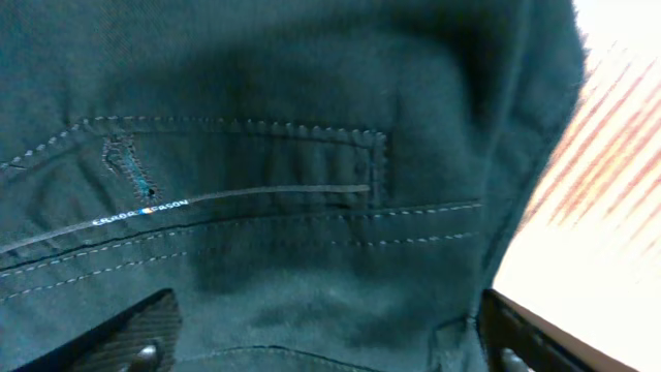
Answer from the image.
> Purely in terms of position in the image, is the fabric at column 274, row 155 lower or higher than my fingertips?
higher
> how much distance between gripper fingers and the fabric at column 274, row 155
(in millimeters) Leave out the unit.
51
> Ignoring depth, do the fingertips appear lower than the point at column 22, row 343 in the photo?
no
